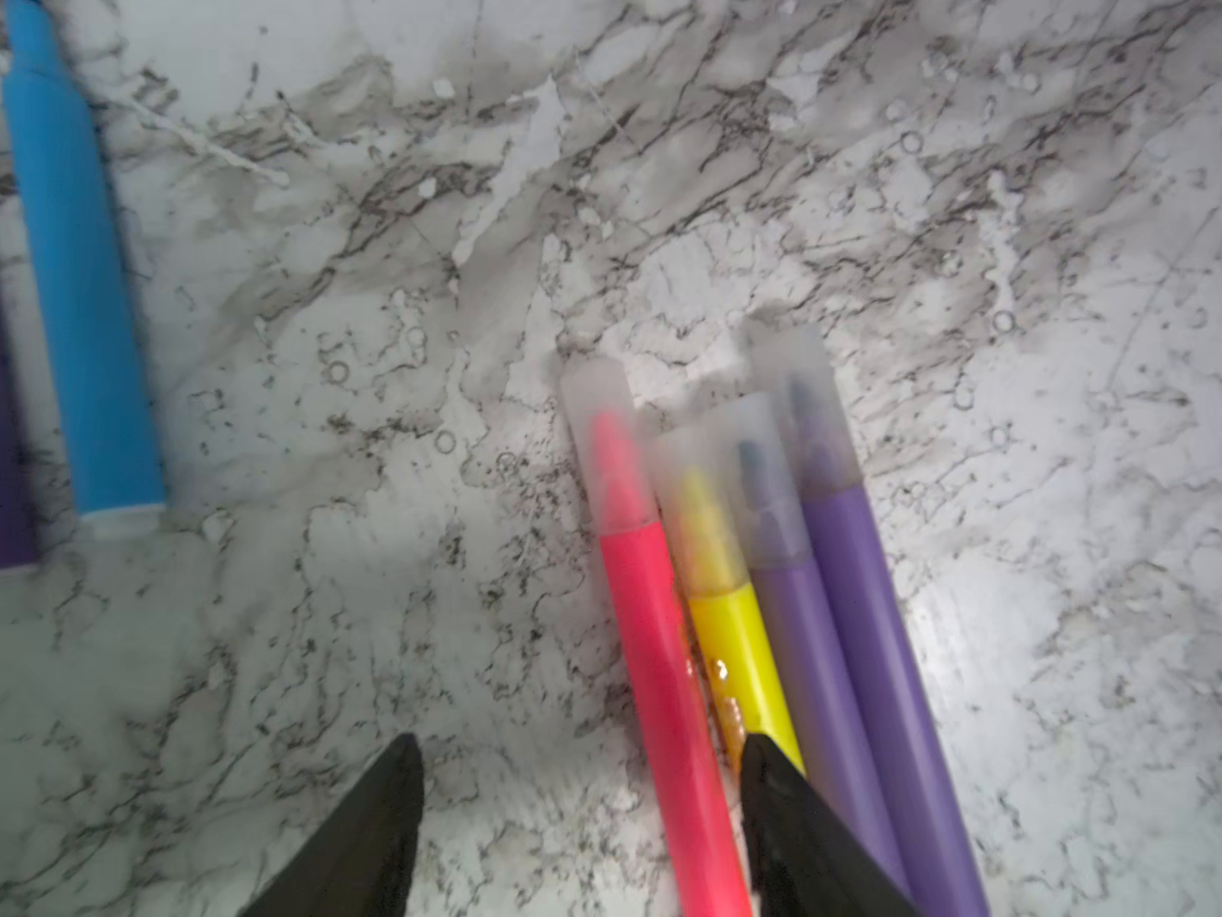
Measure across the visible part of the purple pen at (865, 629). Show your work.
Physical span ≈ 1.4 cm
Endpoints: (838, 637), (901, 619)
Apparent span = √((901 - 838)² + (637 - 619)²) = 66 px
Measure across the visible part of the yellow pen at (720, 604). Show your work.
Physical span ≈ 1.5 cm
Endpoints: (689, 614), (755, 595)
Apparent span = √((755 - 689)² + (614 - 595)²) = 69 px
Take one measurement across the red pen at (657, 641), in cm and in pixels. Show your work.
Physical span ≈ 1.4 cm
Endpoints: (623, 649), (685, 635)
Apparent span = √((685 - 623)² + (649 - 635)²) = 64 px
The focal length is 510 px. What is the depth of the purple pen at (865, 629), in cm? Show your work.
Depth = focal length · physical span / apparent span = 510 · 1.4 / 66 = 10.8 cm
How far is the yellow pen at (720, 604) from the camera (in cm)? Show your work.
Depth = focal length · physical span / apparent span = 510 · 1.5 / 69 = 11.1 cm
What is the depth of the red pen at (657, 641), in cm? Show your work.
Depth = focal length · physical span / apparent span = 510 · 1.4 / 64 = 11.2 cm
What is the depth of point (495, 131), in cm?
12.6
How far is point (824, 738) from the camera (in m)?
0.113
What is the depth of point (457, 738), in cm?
12.3
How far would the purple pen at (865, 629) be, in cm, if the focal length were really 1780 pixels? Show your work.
Depth = focal length · physical span / apparent span = 1780 · 1.4 / 66 = 37.8 cm
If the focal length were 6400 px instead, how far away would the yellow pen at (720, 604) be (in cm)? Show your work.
Depth = focal length · physical span / apparent span = 6400 · 1.5 / 69 = 139.1 cm
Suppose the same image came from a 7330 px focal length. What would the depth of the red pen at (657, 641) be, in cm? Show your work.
Depth = focal length · physical span / apparent span = 7330 · 1.4 / 64 = 160.3 cm
